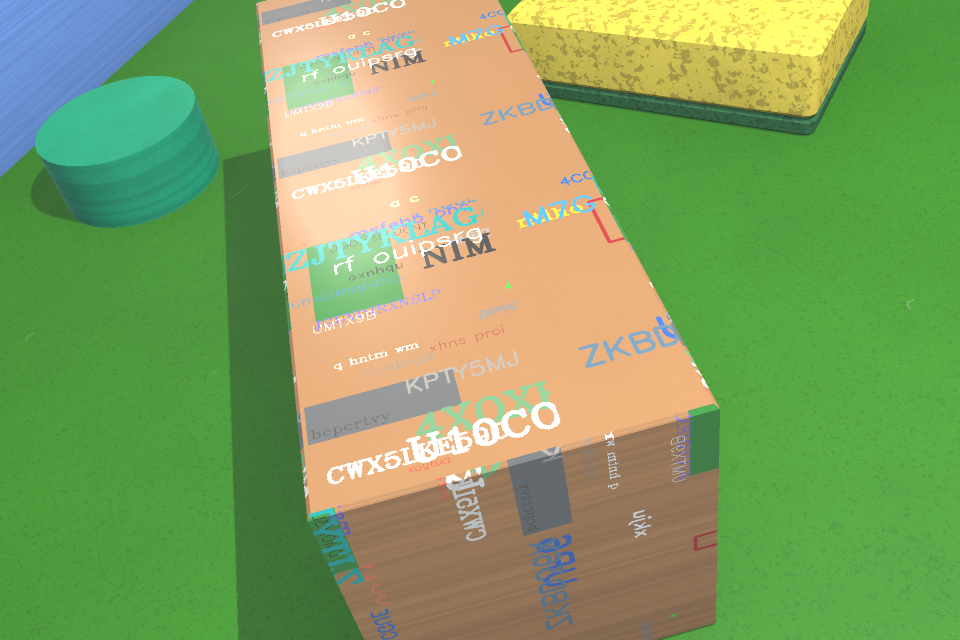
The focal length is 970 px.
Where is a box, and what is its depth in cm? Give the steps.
Position in the image: (475, 342)
Endpoints: (289, 337), (660, 300)
Size in the image = √((660 − 289)² + (337 − 300)²) = 373 px
Physical size ≈ 7.0 cm
Depth = focal length × physical size ÷ size in the image = 970 × 7.0 ÷ 373 = 18.2 cm
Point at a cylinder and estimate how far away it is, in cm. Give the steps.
Position in the image: (129, 151)
Endpoints: (54, 183), (205, 121)
Size in the image = √((205 − 54)² + (183 − 121)²) = 163 px
Physical size ≈ 5.6 cm
Depth = focal length × physical size ÷ size in the image = 970 × 5.6 ÷ 163 = 33.3 cm
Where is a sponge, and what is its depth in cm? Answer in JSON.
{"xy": [696, 55], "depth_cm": 32.4}
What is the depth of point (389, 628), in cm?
18.1
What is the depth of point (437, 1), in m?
0.280
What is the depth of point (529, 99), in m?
0.234
